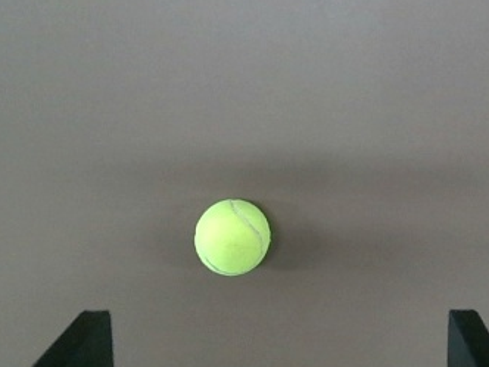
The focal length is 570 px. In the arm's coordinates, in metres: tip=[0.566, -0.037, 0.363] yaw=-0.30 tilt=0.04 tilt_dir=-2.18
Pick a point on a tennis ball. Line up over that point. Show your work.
Tennis ball: at (233, 233)
Spot straight below the gripper: (312, 123)
Offset right in the image ≈ -0.071 m
Offset up in the image ≈ -0.092 m
Image right, in the arm's axes = (cos(yaw), sin(yaw)) = (cos(-0.30), sin(-0.30)) = (0.955, -0.296)
Image up, in the arm's axes = (-sin(yaw), cos(yaw)) = (0.296, 0.955)
Move = offset right * image right + offset up * image up = -0.071 * (0.955, -0.296) + (-0.092) * (0.296, 0.955) = (-0.095, -0.067) m
Goal = tip + move = (0.566, -0.037) + (-0.095, -0.067) = (0.471, -0.104) m
Distance to move = sqrt((-0.095)^2 + (-0.067)^2) = 0.116 m
Lined up already (within 0.02 m)? 0.116 >= 0.02, so no
